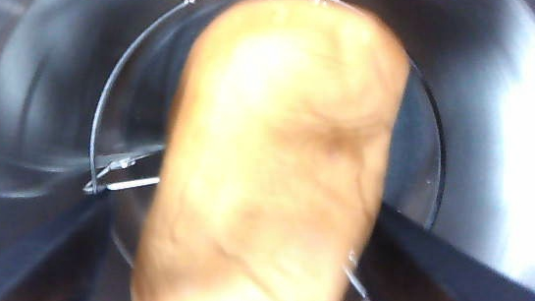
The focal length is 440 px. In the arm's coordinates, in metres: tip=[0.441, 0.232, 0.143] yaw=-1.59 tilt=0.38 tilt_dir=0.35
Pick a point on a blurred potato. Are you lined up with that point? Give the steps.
Blurred potato: at (269, 163)
Spot straight below the gripper: (232, 200)
Error right in the picture ~ 0.012 m
Error up in the picture ~ 0.016 m
Picture right, in the arm's axes = (cos(yaw), sin(yaw)) = (cos(-1.59), sin(-1.59)) = (-0.019, -1.000)
Picture up, in the arm's axes = (-sin(yaw), cos(yaw)) = (1.000, -0.019)
Move = error right * picture right + error up * picture up = 0.012 * (-0.019, -1.000) + 0.016 * (1.000, -0.019) = (0.016, -0.012) m
New position = tip + move = (0.441, 0.232) + (0.016, -0.012) = (0.457, 0.220) m
Distance to move = sqrt(0.016**2 + (-0.012)**2) = 0.02000 m
Lined up (within 0.02 m)? 0.02000 >= 0.02, so no
